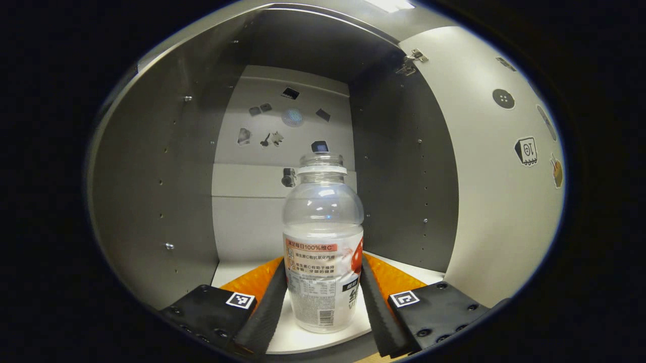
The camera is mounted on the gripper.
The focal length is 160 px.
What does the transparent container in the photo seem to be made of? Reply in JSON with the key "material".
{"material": "plastic"}
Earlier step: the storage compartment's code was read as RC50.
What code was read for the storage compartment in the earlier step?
The code was RC50.
What's the distance to the bottle at pixel (323, 242) from the camera position? Reply in plain English.
I'd estimate 9.5 cm.
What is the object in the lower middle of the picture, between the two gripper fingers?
It is a clear bottle with a printed label.
Pick the nearer of the surface at (413, 271) and the surface at (243, 234). Reply in plain English.
The surface at (413, 271).
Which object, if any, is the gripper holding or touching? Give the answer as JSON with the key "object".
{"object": "bottle"}
